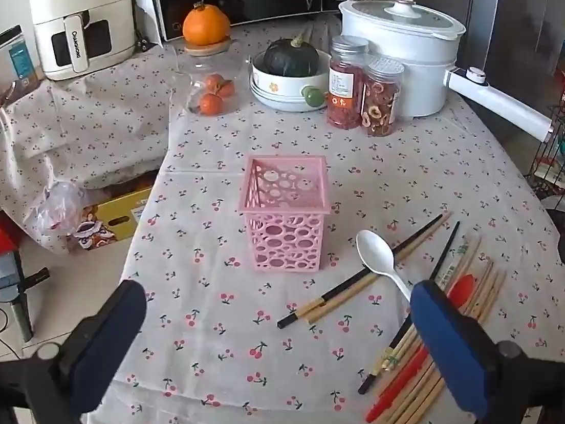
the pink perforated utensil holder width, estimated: 2.6 inches.
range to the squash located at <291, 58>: 19.6 inches.
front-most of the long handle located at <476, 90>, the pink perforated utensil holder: The pink perforated utensil holder.
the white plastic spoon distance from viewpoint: 12.6 inches.
